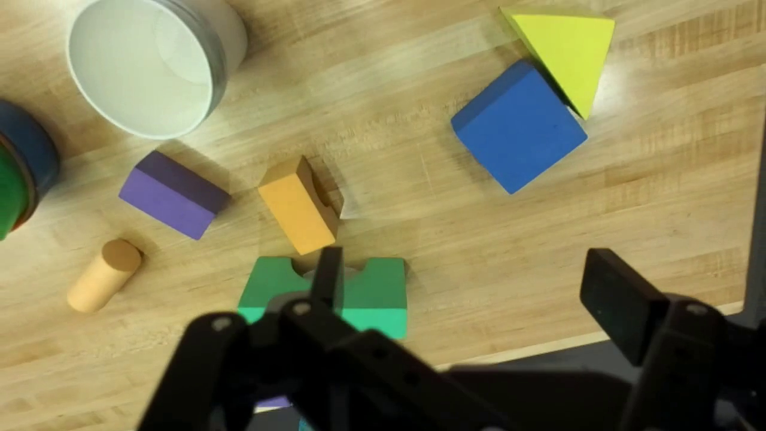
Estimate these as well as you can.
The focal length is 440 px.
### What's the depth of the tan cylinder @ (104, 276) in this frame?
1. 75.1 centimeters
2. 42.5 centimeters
2

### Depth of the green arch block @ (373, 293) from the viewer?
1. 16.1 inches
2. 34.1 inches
1

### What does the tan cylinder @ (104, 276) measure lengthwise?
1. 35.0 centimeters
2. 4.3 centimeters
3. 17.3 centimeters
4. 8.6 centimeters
4

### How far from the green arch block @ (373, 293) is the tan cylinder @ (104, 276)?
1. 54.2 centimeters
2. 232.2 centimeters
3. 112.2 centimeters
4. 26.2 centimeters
4

